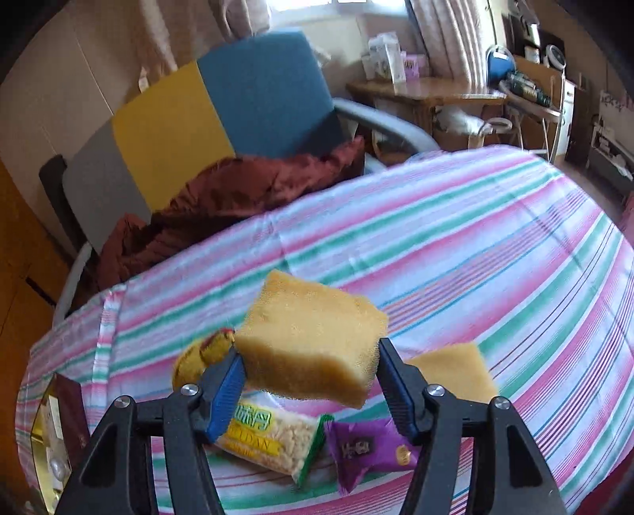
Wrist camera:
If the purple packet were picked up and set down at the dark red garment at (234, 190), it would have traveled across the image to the left.
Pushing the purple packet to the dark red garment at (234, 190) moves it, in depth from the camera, farther
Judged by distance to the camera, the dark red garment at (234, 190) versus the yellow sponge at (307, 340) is farther.
